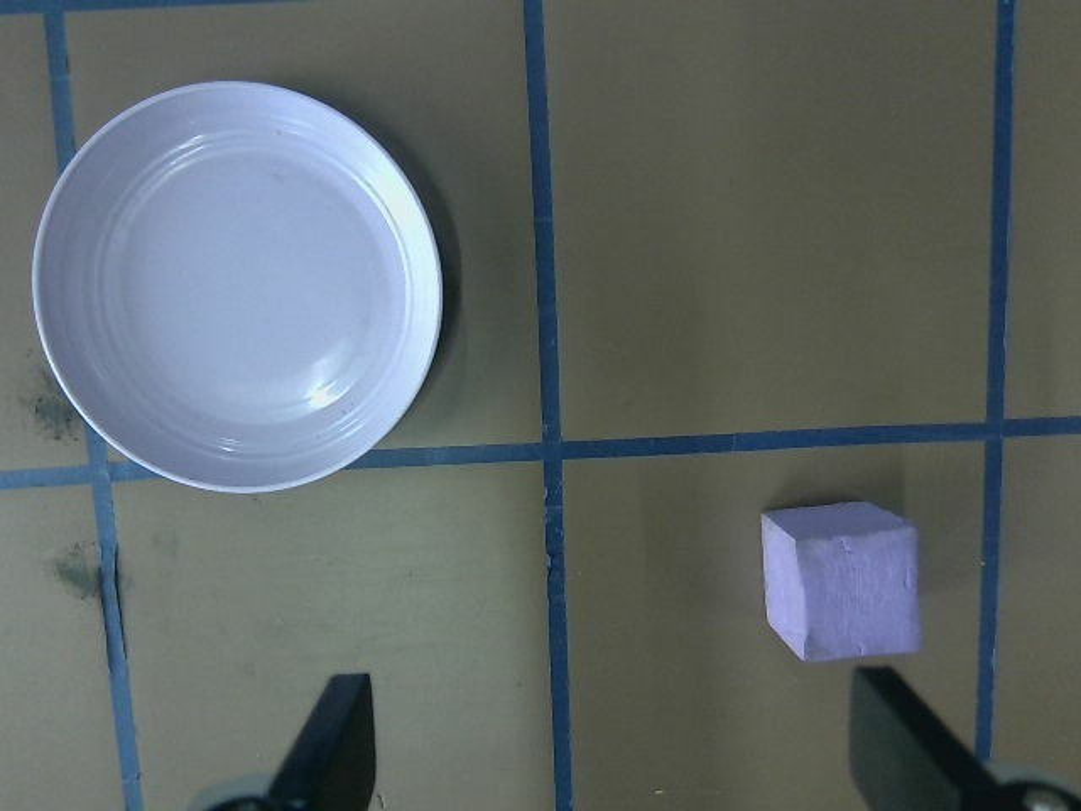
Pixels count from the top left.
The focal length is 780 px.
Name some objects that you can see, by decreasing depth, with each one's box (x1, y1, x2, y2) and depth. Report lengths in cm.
white round plate: [34, 83, 441, 492]; 40.0 cm
purple foam cube: [762, 502, 921, 661]; 36.8 cm

